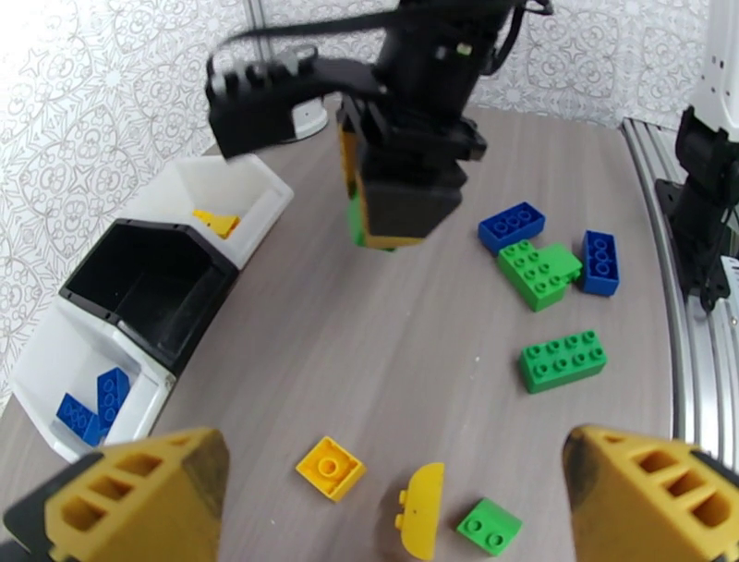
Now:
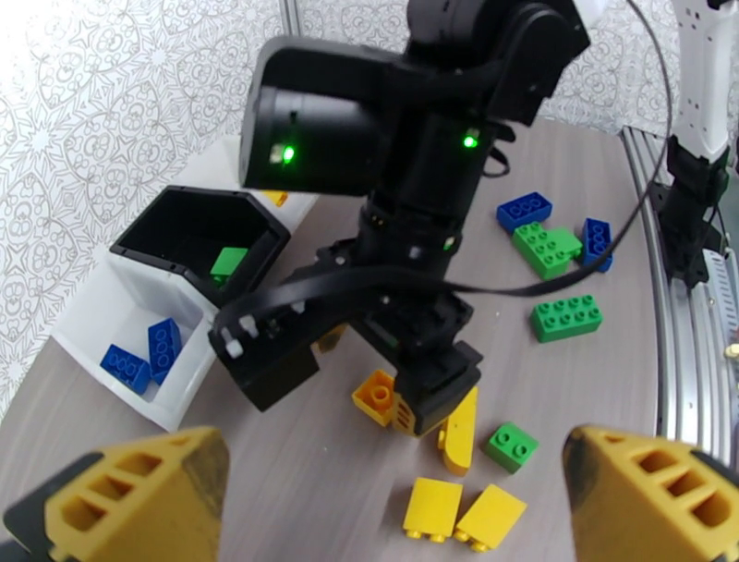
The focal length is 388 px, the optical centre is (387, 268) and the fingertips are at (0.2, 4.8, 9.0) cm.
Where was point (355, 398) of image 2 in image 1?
[300, 470]
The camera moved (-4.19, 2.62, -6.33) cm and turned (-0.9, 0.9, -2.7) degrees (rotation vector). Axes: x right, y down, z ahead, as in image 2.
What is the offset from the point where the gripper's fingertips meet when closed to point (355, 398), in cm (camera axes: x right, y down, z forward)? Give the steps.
In image 1: (300, 470)
Lens distortion: too large to triangulate
Depth ≈ 28.5 cm
Right of the camera ≈ -2.5 cm
Down from the camera ≈ 10.0 cm
From the fingertips = (right, down, depth) - fingertips = (-2.5, 10.0, 28.5) - (0.2, 4.8, 9.0) = (-2.7, 5.2, 19.5) cm
Between the fingers? no
